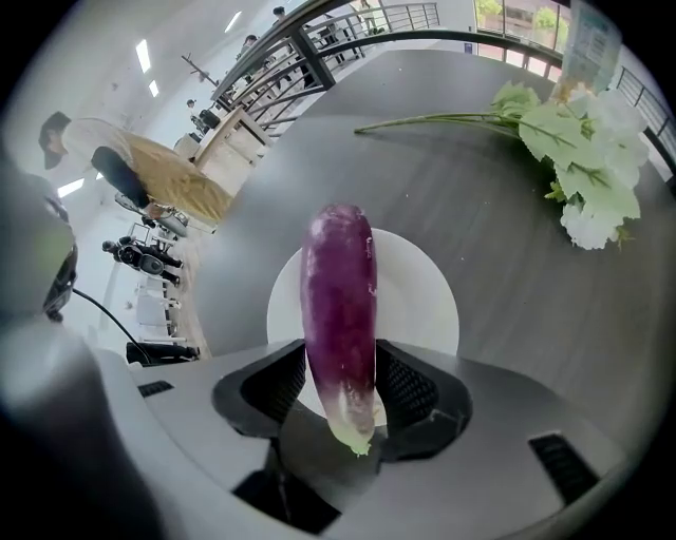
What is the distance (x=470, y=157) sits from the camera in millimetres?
94

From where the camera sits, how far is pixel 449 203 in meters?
0.095

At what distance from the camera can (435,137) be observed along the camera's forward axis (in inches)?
4.40

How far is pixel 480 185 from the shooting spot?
87mm

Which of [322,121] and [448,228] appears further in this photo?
[322,121]

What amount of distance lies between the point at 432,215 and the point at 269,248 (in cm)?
15.1

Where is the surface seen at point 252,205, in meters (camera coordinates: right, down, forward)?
(-0.123, -0.087, 0.203)

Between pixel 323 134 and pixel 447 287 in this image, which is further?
pixel 323 134

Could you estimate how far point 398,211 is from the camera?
0.362 feet

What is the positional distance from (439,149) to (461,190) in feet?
0.163

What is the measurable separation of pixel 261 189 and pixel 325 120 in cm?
14.4

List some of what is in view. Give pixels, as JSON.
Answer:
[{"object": "small white plate", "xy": [423, 307]}, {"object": "purple eggplant", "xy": [338, 296]}]

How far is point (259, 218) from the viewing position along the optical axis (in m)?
0.184

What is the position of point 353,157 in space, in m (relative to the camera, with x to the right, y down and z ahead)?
(0.014, -0.112, 0.145)

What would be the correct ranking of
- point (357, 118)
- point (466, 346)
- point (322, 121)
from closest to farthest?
point (466, 346) < point (357, 118) < point (322, 121)

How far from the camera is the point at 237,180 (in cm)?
249.1

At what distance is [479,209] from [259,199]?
24.1cm

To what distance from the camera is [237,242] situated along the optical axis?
195 mm
